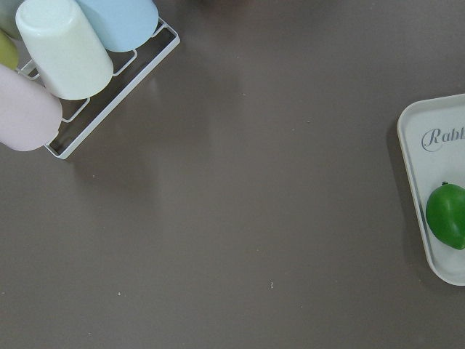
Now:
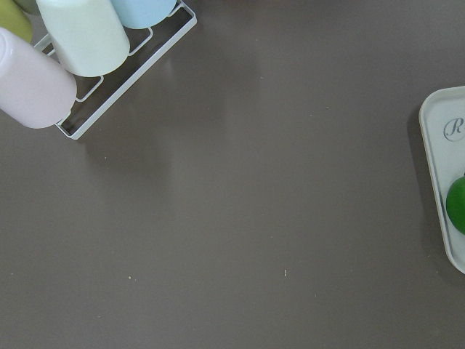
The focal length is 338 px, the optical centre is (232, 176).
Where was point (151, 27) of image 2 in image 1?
[136, 49]
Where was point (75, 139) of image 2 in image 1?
[64, 159]
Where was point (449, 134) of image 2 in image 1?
[427, 145]
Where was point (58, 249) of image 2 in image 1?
[48, 267]
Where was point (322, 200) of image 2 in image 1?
[305, 212]
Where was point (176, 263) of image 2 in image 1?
[165, 278]
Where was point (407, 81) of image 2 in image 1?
[385, 94]
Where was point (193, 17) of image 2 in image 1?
[176, 36]
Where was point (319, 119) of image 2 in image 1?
[300, 133]
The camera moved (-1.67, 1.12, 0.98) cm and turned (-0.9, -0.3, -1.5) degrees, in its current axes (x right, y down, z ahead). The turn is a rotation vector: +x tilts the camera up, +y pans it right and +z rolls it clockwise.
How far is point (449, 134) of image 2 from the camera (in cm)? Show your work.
Match in image 1: (427, 145)
Lens distortion: small
Corrected for the turn = (427, 145) rotated by (0.9, 0.3, 1.5) degrees = (430, 145)
Parallax in x = 430 − 449 = -19 px
Pixels from centre = 430 − 232 = 198 px
Depth = (focal length × move right − pixels from centre × move ahead) / parallax = (338 × (-1.67) − 198 × 0.98) / (-19) = (-564.46 − 194.04) / (-19) = -758.5 / (-19) = 39.9 cm
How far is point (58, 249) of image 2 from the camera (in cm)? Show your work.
Match in image 1: (48, 267)
Lens distortion: small
Corrected for the turn = (48, 267) rotated by (0.9, 0.3, 1.5) degrees = (49, 256)
Parallax in x = 49 − 58 = -9 px, too small to triangulate
Depth by eye ≈ 42.0 cm
